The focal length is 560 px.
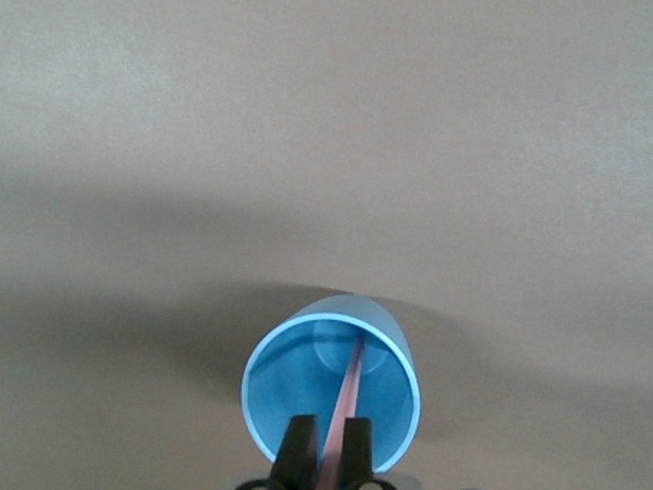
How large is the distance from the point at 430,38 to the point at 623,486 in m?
0.295

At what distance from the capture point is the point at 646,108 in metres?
0.303

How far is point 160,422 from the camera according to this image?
1.210ft

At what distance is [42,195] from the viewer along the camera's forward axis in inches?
14.27

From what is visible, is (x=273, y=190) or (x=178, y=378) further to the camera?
(x=178, y=378)

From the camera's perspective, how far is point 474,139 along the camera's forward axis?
1.046 ft

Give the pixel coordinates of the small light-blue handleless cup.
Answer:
[330, 389]

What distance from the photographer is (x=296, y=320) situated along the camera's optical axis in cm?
24.6

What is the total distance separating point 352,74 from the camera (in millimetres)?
325

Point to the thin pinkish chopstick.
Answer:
[343, 414]

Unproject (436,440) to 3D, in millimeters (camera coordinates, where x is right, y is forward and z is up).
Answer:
(68, 344, -122)

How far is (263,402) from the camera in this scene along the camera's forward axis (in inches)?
10.44

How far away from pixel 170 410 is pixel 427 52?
0.897 ft

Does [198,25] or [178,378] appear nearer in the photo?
[198,25]

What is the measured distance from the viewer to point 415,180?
32.7cm

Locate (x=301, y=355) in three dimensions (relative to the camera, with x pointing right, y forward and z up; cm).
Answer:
(-1.4, 32.3, -6.3)

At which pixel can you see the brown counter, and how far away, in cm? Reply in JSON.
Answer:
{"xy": [365, 67], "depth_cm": 32.3}

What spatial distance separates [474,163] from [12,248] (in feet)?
0.970

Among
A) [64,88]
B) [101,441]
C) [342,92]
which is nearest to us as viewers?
[342,92]

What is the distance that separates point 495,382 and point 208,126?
23.3 cm
